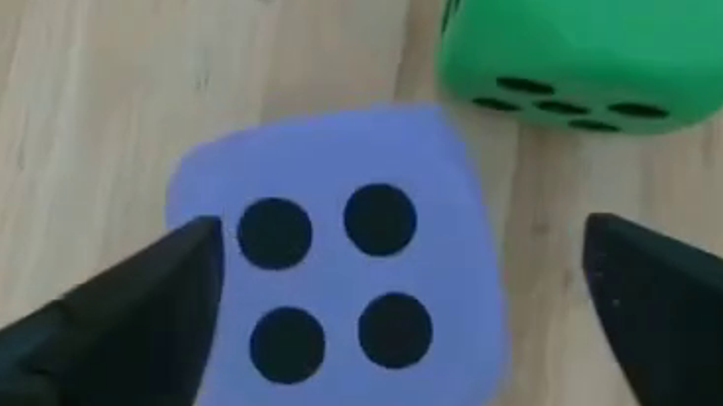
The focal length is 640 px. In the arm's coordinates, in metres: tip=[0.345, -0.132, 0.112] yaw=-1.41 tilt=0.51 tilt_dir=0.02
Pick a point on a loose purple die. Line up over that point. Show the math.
Loose purple die: at (339, 280)
Spot straight below the gripper: (377, 234)
Offset right in the image ~ -0.008 m
Offset up in the image ~ -0.010 m
Image right, in the arm's axes = (cos(yaw), sin(yaw)) = (cos(-1.41), sin(-1.41)) = (0.160, -0.987)
Image up, in the arm's axes = (-sin(yaw), cos(yaw)) = (0.987, 0.160)
Move = offset right * image right + offset up * image up = -0.008 * (0.160, -0.987) + (-0.010) * (0.987, 0.160) = (-0.011, 0.006) m
Goal = tip + move = (0.345, -0.132) + (-0.011, 0.006) = (0.334, -0.126) m
Distance to move = sqrt((-0.011)**2 + 0.006**2) = 0.013 m
Lined up before moving (within 0.02 m)? 0.013 < 0.02, so yes
